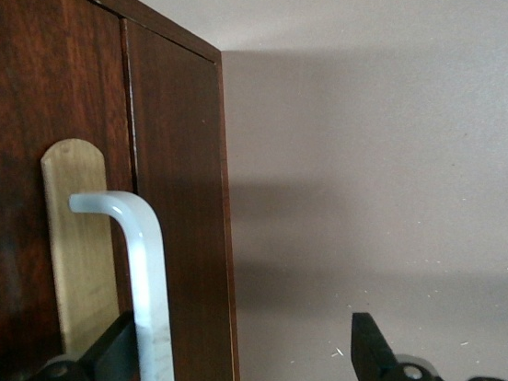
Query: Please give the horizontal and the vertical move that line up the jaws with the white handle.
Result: Left by 41 mm, up by 61 mm
